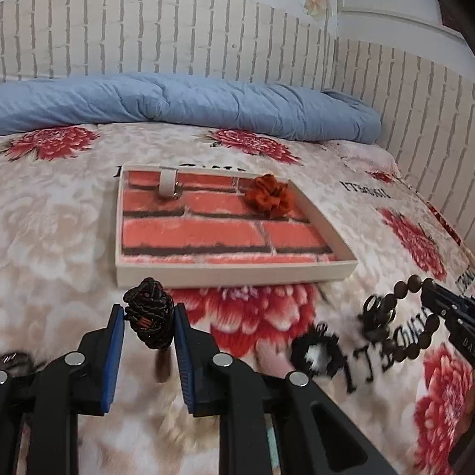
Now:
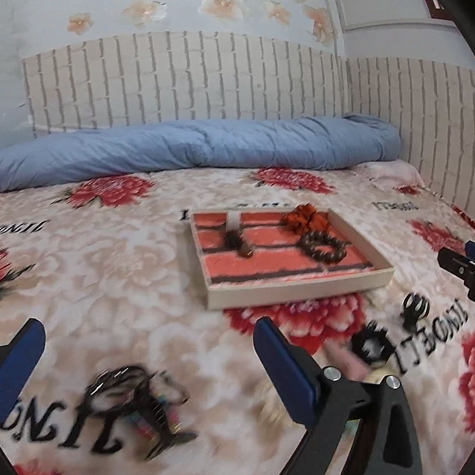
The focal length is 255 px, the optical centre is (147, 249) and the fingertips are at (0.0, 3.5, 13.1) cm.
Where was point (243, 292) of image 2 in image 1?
[160, 270]
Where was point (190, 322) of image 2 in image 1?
[96, 301]
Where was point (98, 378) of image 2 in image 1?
out of view
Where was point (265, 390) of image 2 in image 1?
[169, 398]
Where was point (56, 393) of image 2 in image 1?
out of view
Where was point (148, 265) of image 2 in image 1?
[64, 228]
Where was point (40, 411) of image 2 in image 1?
out of view
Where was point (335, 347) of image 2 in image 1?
[271, 351]
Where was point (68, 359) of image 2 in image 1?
out of view
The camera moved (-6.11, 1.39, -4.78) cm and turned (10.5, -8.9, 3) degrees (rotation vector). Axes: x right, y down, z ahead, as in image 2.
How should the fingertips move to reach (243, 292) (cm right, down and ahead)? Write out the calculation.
Match in image 1: (160, 270)
Lens distortion: too large to triangulate
Estimated depth ≈ 28.3 cm
Right of the camera ≈ 11.2 cm
Down from the camera ≈ 5.1 cm
From the fingertips = (right, down, depth) - fingertips = (11.2, 5.1, 28.3) - (0.0, 3.5, 13.1) = (11.2, 1.6, 15.2) cm
Between the fingers? no
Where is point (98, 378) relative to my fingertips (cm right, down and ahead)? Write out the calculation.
Match in image 1: out of view, so can't triangulate
Estimated depth ≈ 22.3 cm
Right of the camera ≈ -4.8 cm
Down from the camera ≈ 12.6 cm
From the fingertips = (right, down, depth) - fingertips = (-4.8, 12.6, 22.3) - (0.0, 3.5, 13.1) = (-4.8, 9.1, 9.2) cm
Between the fingers? no
